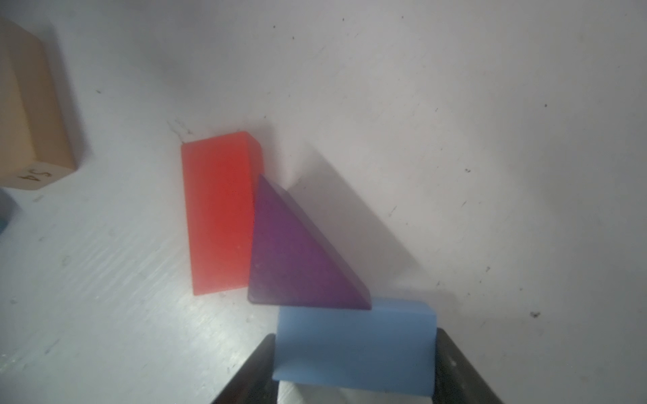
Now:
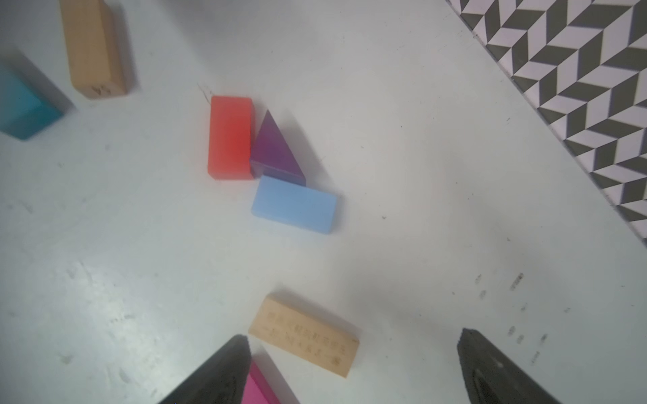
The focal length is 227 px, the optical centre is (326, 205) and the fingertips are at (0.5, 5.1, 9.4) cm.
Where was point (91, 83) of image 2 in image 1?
[13, 173]
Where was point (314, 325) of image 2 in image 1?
out of view
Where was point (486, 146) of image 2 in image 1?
out of view
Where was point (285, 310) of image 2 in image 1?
out of view
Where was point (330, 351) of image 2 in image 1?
out of view
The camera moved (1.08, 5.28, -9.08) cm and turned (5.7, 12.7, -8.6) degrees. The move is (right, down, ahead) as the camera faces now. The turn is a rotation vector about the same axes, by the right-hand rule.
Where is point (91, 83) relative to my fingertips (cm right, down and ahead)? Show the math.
Same point in image 1: (13, 173)
Lens distortion: small
Corrected for the turn = (13, 173) rotated by (-5.7, -12.7, 8.6) degrees = (-175, 115)
Shift in x = -175 - 91 = -266 px
Pixels from centre = -175 - 326 = -501 px
Depth = (focal length * move right - pixels from centre * move ahead) / shift = (227 * 1.08 - (-501) * (-9.08)) / (-266) = (245.16 - 4549.08) / (-266) = -4303.92 / (-266) = 16.2 cm
Right of the camera ≈ -16.9 cm
Down from the camera ≈ -8.1 cm
Offset = (right, down, depth) - fingertips = (-16.9, -8.1, 16.2) - (0.5, 5.1, 9.4) = (-17.4, -13.2, 6.8) cm
Between the fingers? no
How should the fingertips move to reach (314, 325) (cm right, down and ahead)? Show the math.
Same point in image 1: out of view, so can't triangulate
Estimated depth ≈ 15.6 cm
Right of the camera ≈ -0.8 cm
Down from the camera ≈ 7.7 cm
Offset = (right, down, depth) - fingertips = (-0.8, 7.7, 15.6) - (0.5, 5.1, 9.4) = (-1.3, 2.6, 6.2) cm
Between the fingers? no
